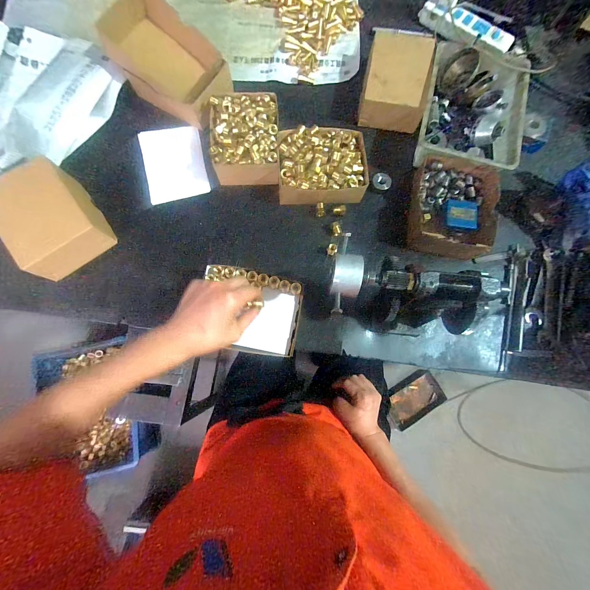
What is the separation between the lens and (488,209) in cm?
43.2

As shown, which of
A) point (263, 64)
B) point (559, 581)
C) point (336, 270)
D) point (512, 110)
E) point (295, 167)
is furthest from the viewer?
point (559, 581)

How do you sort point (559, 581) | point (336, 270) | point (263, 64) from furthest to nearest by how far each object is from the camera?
1. point (559, 581)
2. point (263, 64)
3. point (336, 270)

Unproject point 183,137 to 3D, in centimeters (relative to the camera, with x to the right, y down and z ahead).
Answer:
(-22.3, -31.4, 50.4)

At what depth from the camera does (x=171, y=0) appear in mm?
551

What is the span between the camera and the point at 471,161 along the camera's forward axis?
1.432ft

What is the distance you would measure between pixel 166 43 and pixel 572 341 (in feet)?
2.948

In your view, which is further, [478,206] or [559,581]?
[559,581]

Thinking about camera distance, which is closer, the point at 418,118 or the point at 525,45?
the point at 418,118

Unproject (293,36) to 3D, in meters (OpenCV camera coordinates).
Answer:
(-0.002, -0.553, 0.540)

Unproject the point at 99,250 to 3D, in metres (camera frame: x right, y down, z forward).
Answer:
(-0.337, -0.077, 0.434)

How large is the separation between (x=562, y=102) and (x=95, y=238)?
985 millimetres

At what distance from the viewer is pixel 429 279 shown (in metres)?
0.274

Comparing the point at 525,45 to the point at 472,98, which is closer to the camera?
the point at 472,98

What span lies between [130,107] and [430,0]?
0.685 metres

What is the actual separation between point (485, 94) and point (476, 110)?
1.02 inches

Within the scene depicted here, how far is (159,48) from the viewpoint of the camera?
45.9 cm

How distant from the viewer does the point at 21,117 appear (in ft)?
1.390

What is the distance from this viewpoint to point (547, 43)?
1.753ft

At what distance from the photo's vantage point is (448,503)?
2.815 feet

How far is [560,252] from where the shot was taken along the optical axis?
45.8 centimetres

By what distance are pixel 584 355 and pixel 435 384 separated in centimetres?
60.8

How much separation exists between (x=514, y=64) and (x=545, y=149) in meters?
0.176
